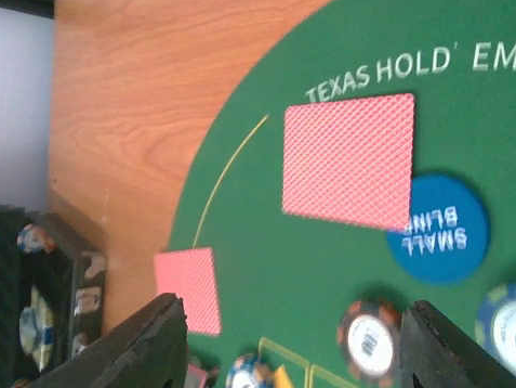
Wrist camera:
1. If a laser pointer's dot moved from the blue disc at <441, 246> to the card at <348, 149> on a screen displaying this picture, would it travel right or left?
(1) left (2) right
(1) left
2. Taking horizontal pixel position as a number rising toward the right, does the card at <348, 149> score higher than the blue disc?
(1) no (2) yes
(1) no
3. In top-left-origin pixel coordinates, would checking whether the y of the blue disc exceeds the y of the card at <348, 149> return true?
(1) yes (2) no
(1) yes
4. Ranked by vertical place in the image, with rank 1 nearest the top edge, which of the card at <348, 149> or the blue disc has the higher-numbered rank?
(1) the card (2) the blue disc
(2) the blue disc
